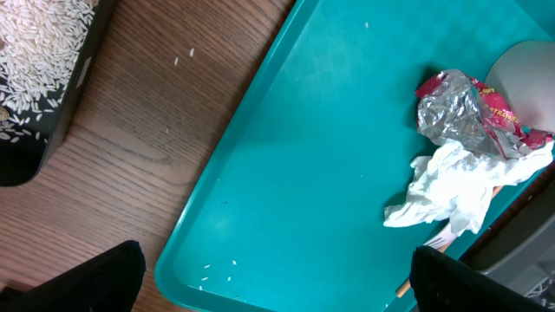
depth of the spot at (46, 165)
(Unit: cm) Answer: 23.3
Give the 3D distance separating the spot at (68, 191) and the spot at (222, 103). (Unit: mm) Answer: 156
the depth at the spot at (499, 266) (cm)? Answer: 31.0
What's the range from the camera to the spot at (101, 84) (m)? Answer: 0.214
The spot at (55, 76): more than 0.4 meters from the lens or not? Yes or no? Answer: no
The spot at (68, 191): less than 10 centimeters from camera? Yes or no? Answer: no
